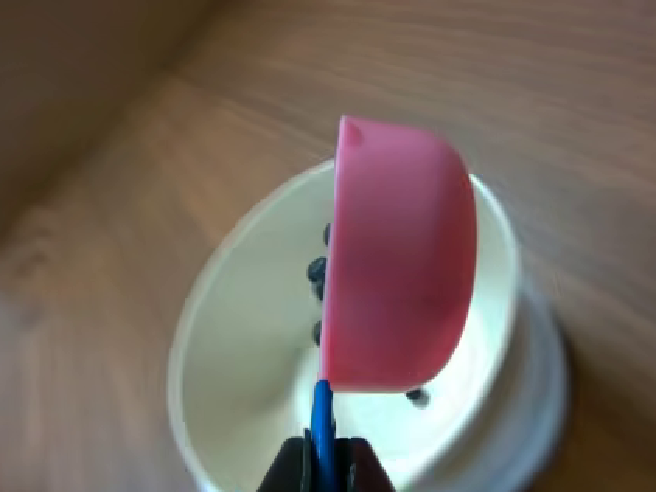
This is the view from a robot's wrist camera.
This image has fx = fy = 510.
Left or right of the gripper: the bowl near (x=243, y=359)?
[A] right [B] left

[B]

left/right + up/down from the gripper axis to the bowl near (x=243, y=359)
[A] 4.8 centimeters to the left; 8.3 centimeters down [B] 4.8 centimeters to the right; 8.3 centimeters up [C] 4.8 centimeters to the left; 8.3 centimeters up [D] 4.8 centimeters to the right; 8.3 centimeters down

[A]

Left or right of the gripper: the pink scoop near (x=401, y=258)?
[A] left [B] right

[B]

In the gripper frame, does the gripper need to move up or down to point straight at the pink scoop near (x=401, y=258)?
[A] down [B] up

[B]

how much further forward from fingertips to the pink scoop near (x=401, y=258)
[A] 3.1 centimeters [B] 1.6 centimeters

[A]

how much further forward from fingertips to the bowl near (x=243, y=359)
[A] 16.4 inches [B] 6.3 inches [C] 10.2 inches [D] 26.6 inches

[B]

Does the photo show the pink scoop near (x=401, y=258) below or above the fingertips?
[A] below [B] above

[B]

